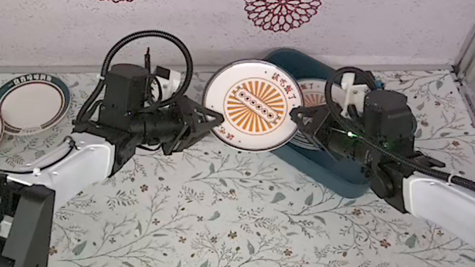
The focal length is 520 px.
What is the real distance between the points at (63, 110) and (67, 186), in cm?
56.6
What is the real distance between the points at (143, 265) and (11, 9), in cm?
63.0
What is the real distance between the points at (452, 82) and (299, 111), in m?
0.554
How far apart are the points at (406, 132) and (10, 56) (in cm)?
92.8
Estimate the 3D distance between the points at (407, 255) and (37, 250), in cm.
69.7
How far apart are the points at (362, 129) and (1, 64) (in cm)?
90.3
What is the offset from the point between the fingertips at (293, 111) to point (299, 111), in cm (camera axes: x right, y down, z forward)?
0.7, -0.1, -1.4
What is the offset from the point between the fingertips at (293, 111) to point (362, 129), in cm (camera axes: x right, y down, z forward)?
7.0, 2.9, -15.7
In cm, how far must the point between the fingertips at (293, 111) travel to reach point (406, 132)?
23.0
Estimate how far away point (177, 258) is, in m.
0.939
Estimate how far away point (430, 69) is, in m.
1.253
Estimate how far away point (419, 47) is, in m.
1.257
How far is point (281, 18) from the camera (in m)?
1.195
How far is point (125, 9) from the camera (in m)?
1.166
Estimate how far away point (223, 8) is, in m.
1.168
